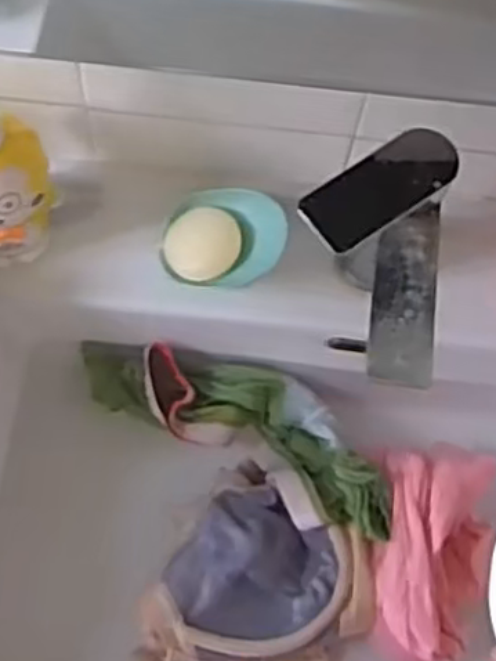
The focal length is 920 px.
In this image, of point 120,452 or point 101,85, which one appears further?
point 120,452

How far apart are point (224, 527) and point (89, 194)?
0.28 meters

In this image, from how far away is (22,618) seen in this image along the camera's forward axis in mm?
757

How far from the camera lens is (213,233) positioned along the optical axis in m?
0.69

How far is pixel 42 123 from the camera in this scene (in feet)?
2.25

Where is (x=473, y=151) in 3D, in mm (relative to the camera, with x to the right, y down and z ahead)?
(177, -142, 726)

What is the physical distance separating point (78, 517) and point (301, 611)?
0.20 meters

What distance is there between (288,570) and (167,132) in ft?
1.17

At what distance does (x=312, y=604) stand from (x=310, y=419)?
14.1 centimetres

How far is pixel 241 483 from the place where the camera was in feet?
2.47

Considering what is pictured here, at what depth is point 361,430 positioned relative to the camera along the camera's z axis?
88.0 centimetres

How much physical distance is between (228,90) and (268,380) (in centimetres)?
24.2

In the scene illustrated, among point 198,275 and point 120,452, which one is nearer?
point 198,275

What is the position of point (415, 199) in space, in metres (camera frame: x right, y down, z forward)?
(0.102, -0.081, 0.568)

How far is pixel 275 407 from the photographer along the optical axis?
76.8cm

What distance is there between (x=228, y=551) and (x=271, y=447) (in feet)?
0.31

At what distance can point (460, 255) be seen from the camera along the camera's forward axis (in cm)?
76.2

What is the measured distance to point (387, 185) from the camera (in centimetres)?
56.4

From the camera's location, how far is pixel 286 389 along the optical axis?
770mm

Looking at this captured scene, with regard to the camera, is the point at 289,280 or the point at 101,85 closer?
the point at 101,85

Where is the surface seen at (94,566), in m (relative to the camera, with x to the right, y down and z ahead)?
(-0.127, 0.192, 0.777)
